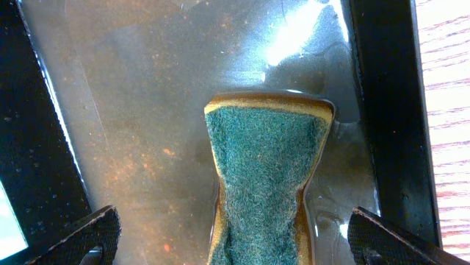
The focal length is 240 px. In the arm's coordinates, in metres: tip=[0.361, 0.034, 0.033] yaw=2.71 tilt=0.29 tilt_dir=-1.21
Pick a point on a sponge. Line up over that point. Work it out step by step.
Sponge: pixel (265, 177)
Where the gripper would land: (247, 178)
Gap right in the picture ≈ 0.011 m
Gap up in the picture ≈ 0.016 m
Picture right, in the arm's axes = (cos(yaw), sin(yaw)) = (cos(2.71), sin(2.71)) = (-0.908, 0.418)
Picture up, in the arm's axes = (-sin(yaw), cos(yaw)) = (-0.418, -0.908)
Move = gap right × picture right + gap up × picture up = 0.011 × (-0.908, 0.418) + 0.016 × (-0.418, -0.908) = (-0.017, -0.010) m
Goal = tip + move = (0.361, 0.034) + (-0.017, -0.010) = (0.344, 0.024) m
Distance to move = √((-0.017)² + (-0.010)²) = 0.01972 m
Lined up to begin with (within 0.02 m)? 0.01972 < 0.02, so yes
